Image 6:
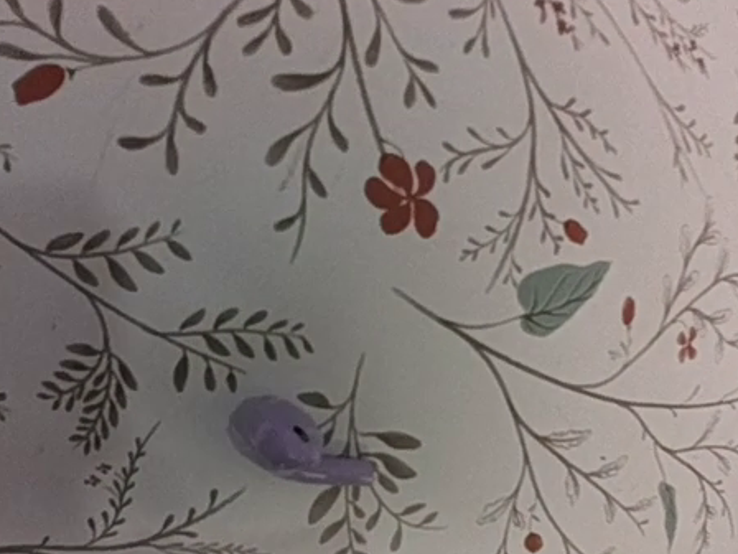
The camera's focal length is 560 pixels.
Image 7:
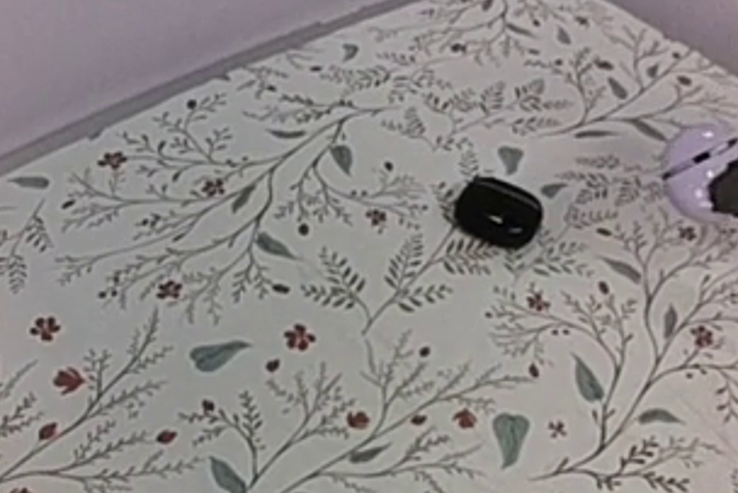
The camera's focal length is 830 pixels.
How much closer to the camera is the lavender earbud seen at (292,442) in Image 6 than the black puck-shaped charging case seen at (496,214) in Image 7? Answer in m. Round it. 0.38
